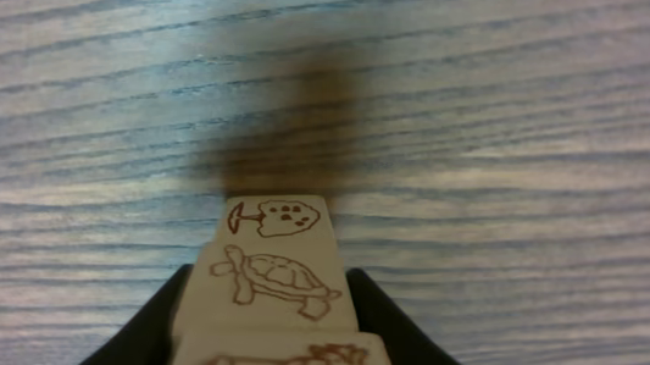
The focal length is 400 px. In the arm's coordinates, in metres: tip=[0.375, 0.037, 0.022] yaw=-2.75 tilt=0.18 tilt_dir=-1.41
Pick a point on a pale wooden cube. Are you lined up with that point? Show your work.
Pale wooden cube: pixel (207, 347)
Where the gripper would land: (277, 232)
Error right in the picture ~ -0.012 m
Error up in the picture ~ 0.014 m (as if seen from straight overhead; perspective puts the point's pixel below the landing spot)
Picture right, in the arm's axes = (cos(yaw), sin(yaw)) = (cos(-2.75), sin(-2.75)) = (-0.924, -0.382)
Picture up, in the arm's axes = (-sin(yaw), cos(yaw)) = (0.382, -0.924)
Move = error right * picture right + error up * picture up = -0.012 * (-0.924, -0.382) + 0.014 * (0.382, -0.924) = (0.016, -0.008) m
New position = tip + move = (0.375, 0.037) + (0.016, -0.008) = (0.391, 0.029) m
Length of the move = sqrt(0.016**2 + (-0.008)**2) = 0.018 m
Lined up (within 0.02 m)? 0.018 < 0.02, so yes
